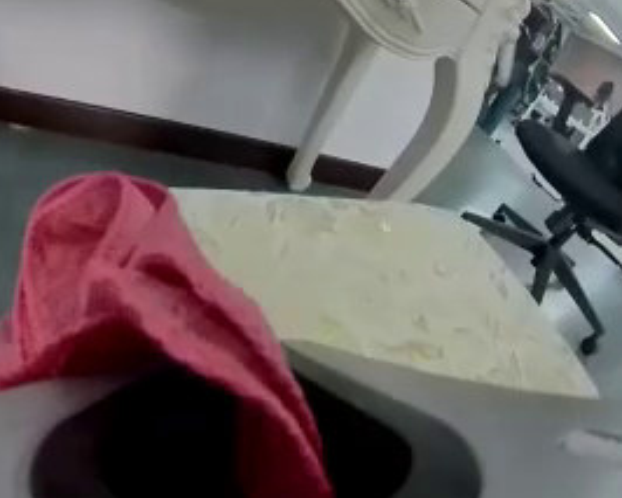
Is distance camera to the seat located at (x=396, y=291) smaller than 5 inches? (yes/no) No.
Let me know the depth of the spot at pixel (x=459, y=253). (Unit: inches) Approximately 11.3 inches.
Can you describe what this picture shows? A gripper's view shows a pinkish-red cloth in front of a cream patterned seat, with ornate white furniture legs and a black office chair behind it.
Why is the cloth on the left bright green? It isn't green; it's pinkish red.
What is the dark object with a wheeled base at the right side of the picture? It is a black office chair.
